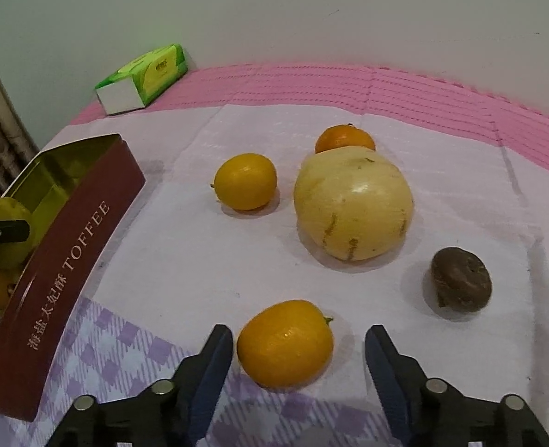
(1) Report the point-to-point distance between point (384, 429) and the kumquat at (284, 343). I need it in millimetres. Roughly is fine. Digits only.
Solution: 61
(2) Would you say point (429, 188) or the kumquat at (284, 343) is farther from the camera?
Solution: point (429, 188)
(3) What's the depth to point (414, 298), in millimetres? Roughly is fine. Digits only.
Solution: 129
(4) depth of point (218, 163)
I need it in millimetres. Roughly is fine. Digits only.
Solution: 227
